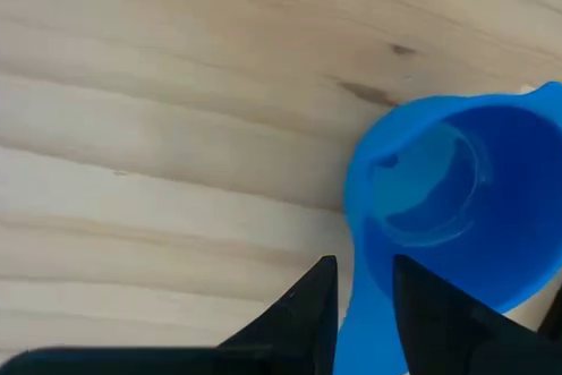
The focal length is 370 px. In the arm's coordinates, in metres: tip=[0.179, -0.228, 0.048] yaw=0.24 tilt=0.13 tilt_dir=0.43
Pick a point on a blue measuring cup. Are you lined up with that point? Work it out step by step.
Blue measuring cup: at (471, 198)
Where the gripper would land: (361, 253)
Error right in the image ~ 0.062 m
Error up in the image ~ 0.000 m
Image right, in the arm's axes = (cos(yaw), sin(yaw)) = (cos(0.24), sin(0.24)) = (0.971, 0.238)
Image up, in the arm's axes = (-sin(yaw), cos(yaw)) = (-0.238, 0.971)
Move = error right * image right + error up * image up = 0.062 * (0.971, 0.238) + 0.000 * (-0.238, 0.971) = (0.060, 0.015) m
Goal = tip + move = (0.179, -0.228) + (0.060, 0.015) = (0.239, -0.213) m
Distance to move = sqrt(0.060**2 + 0.015**2) = 0.062 m
Lined up (within 0.02 m)? 0.062 >= 0.02, so no
